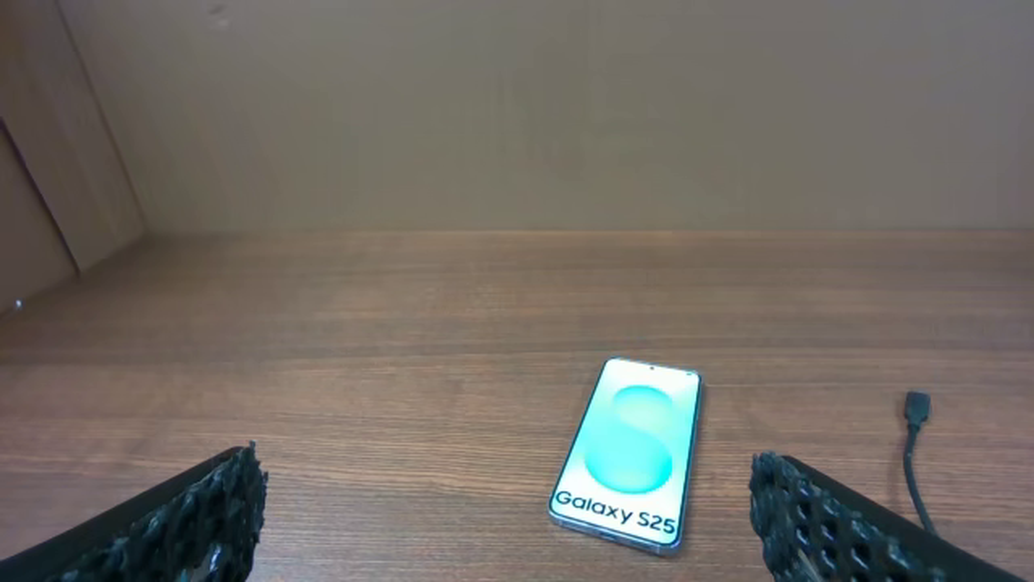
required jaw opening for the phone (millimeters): 70
